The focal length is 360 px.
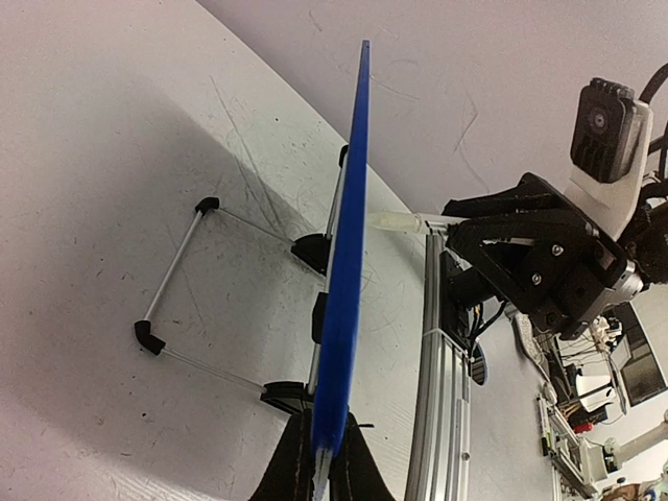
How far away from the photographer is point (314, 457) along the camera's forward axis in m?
0.068

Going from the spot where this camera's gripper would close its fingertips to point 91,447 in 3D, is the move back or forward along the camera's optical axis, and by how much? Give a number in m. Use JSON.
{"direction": "forward", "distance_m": 0.060}

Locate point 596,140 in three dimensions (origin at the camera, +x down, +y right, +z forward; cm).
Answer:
(-5.8, 15.2, 15.3)

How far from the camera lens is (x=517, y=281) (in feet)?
0.611

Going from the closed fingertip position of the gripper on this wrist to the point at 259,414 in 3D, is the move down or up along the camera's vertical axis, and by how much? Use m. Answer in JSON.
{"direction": "down", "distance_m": 0.079}

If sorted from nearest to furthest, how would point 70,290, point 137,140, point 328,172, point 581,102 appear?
point 581,102 < point 70,290 < point 137,140 < point 328,172

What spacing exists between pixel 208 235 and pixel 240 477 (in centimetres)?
20.2

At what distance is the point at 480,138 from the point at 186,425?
25.09 inches

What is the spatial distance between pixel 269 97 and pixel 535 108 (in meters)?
0.474

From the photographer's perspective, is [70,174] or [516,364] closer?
[70,174]

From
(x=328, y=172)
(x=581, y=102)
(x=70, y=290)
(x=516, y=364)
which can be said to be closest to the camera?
(x=581, y=102)

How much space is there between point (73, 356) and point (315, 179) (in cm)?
37.7

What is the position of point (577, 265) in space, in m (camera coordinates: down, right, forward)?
(0.013, 0.148, 0.172)

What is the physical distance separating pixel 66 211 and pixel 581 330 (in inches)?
14.22

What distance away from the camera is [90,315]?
0.196 meters

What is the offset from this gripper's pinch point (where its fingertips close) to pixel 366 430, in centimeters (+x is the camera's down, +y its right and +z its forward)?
(13.0, 4.1, 21.9)

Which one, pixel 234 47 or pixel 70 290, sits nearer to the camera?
pixel 70 290

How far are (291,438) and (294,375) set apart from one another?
22.8 centimetres

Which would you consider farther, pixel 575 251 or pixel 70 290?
pixel 70 290

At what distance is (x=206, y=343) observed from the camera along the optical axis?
25.0cm

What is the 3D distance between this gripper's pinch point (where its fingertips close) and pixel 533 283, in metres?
0.153

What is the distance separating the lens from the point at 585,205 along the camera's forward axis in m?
0.181

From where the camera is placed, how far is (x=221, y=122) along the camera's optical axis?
1.315ft

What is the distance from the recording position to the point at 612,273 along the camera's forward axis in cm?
15.6

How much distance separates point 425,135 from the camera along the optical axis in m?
0.625

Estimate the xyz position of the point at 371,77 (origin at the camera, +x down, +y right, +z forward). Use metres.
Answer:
(-0.298, 0.083, 0.587)

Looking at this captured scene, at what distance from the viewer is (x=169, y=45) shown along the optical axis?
1.332 ft
